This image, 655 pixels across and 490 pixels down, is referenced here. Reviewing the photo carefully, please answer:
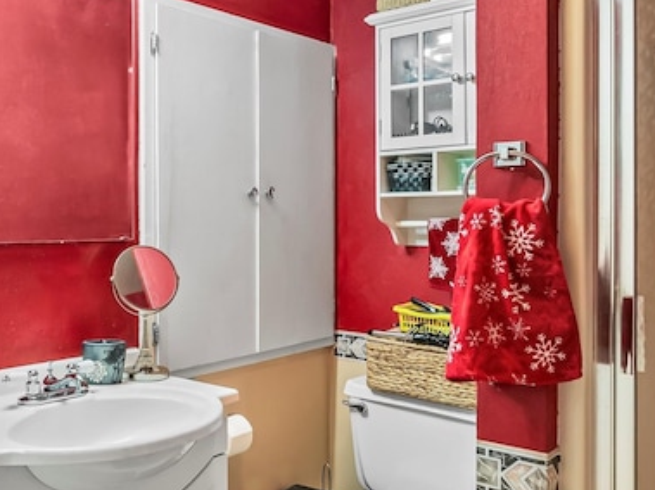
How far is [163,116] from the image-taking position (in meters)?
2.05

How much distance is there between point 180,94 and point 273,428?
113 cm

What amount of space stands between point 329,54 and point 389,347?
42.4 inches

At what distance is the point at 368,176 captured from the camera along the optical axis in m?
2.63

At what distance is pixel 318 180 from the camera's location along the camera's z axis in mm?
2622

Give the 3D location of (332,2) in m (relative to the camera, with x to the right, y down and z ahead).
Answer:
(0.02, -0.88, 2.70)

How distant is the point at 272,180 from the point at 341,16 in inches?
27.6

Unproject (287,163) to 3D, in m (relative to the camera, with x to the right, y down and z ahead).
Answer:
(-0.13, -0.27, 2.48)

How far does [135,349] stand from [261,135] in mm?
808

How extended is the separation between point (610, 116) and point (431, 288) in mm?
1275

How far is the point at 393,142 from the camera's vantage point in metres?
2.40

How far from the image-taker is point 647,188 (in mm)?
1301

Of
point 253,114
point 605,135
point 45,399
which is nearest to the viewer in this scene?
point 605,135

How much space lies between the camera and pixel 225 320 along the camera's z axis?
7.40 ft

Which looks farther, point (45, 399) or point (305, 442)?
point (305, 442)

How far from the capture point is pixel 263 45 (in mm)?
2371

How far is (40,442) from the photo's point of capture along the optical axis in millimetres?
1503

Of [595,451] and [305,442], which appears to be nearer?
[595,451]

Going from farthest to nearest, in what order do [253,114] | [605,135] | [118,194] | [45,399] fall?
1. [253,114]
2. [118,194]
3. [45,399]
4. [605,135]

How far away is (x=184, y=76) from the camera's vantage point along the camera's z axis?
2.12 meters

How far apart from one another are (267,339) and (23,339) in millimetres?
864

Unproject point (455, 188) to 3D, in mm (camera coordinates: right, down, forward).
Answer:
(387, -173, 2350)

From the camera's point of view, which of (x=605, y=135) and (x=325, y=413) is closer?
(x=605, y=135)
